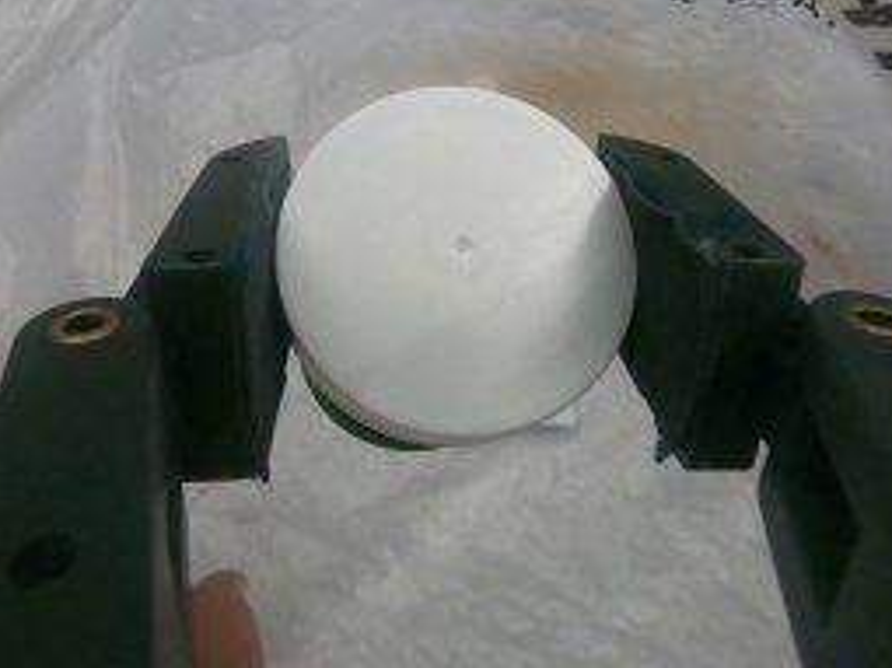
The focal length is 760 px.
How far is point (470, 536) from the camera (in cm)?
18.7
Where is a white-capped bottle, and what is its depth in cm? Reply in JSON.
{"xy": [456, 267], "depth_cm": 9.5}
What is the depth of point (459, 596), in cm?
17.8
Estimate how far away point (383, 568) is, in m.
0.180
